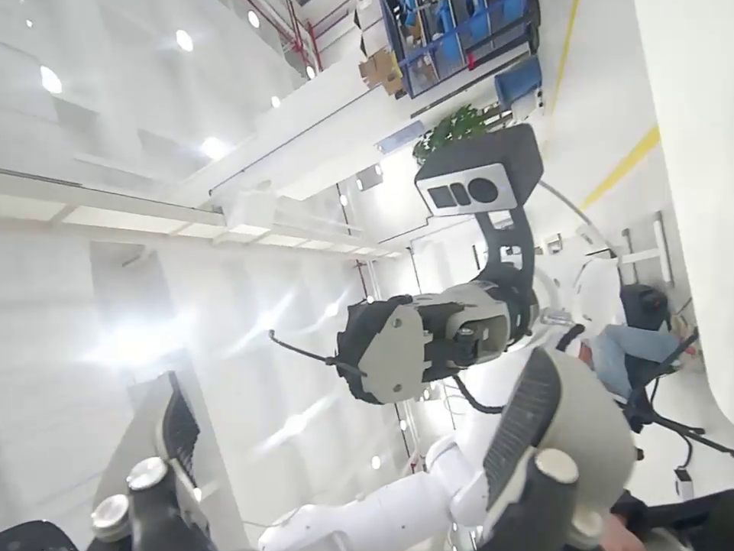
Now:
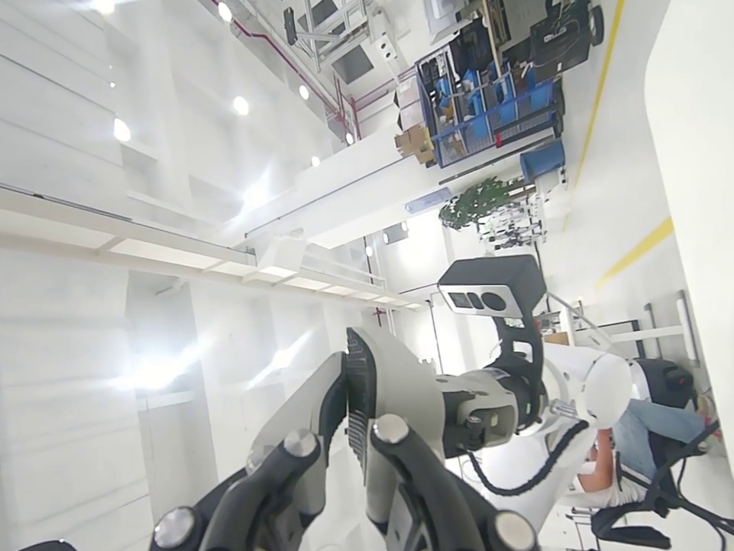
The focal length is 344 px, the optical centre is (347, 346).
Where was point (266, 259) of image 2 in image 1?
[236, 217]
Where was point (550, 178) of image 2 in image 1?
[527, 102]
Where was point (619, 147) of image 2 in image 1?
[598, 58]
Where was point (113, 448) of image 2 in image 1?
[106, 426]
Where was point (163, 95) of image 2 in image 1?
[90, 33]
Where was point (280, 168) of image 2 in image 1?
[238, 112]
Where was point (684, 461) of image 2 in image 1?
[657, 380]
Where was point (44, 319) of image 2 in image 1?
[6, 303]
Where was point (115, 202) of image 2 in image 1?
[58, 166]
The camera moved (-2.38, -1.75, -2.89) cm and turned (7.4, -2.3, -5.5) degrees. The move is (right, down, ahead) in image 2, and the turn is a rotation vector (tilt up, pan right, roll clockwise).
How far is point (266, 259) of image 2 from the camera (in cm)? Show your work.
Match in image 1: (236, 217)
Lens distortion: small
With the camera's turn undone = (236, 217) rotated by (-7.4, 2.3, 5.5) degrees = (265, 258)
Disparity in x = 265 - 266 = -1 px, too small to triangulate
Estimated depth: about 581.5 cm
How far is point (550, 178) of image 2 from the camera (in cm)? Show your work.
Match in image 1: (527, 102)
Lens distortion: small
With the camera's turn undone = (527, 102) rotated by (-7.4, 2.3, 5.5) degrees = (550, 176)
Disparity in y = 176 - 178 = -2 px, too small to triangulate
Estimated depth: about 465.5 cm
